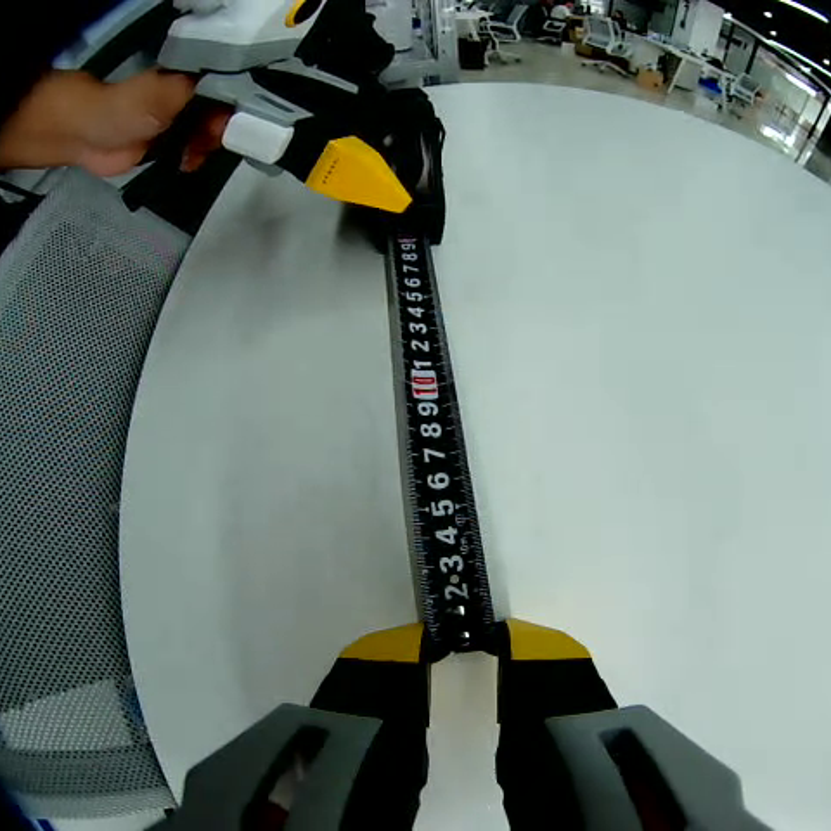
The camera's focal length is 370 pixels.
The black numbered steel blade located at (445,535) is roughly 0.021 m across.
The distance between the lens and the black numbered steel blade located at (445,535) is 0.114 m.
